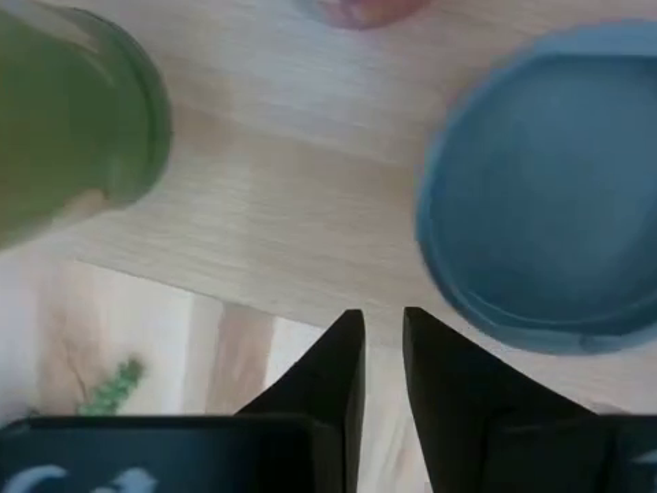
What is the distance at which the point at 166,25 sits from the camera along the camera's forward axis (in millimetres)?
141

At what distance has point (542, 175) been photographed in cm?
11.5

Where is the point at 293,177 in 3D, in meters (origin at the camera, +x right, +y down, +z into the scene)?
(-0.012, -0.023, 0.149)

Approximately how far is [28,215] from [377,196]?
0.096 metres

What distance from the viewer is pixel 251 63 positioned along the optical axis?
140 millimetres

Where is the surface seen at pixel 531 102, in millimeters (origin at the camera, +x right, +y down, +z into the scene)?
(52, -37, 111)

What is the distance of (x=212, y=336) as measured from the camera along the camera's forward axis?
229mm

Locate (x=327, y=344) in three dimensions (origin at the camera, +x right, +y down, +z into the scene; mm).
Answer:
(0, 19, 84)

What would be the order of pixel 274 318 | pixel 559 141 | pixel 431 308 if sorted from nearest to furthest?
pixel 559 141 → pixel 431 308 → pixel 274 318

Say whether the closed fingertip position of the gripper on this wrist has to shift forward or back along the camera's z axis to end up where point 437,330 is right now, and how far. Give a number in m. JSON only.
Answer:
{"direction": "back", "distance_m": 0.019}

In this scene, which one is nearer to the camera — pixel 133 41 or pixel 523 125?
pixel 523 125

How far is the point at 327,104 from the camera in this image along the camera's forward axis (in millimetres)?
140

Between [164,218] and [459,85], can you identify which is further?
[164,218]

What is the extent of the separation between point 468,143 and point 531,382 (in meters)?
0.069

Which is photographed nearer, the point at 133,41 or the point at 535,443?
the point at 535,443

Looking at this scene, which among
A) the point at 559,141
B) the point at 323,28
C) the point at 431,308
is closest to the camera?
the point at 559,141

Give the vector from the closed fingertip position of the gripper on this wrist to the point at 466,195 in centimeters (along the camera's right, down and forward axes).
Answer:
(2.4, -3.4, 0.9)

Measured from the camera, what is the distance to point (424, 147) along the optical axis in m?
0.139

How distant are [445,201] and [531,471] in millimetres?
80

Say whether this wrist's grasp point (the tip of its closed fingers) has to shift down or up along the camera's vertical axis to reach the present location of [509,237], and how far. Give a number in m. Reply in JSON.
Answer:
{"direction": "up", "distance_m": 0.023}

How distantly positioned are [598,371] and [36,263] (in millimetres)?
264

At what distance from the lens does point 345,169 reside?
0.145m

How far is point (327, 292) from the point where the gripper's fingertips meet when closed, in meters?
0.053

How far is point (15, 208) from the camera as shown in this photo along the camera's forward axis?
0.320 feet

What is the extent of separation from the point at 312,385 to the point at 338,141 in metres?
0.094

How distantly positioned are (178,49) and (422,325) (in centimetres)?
11.6

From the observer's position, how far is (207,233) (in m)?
0.161
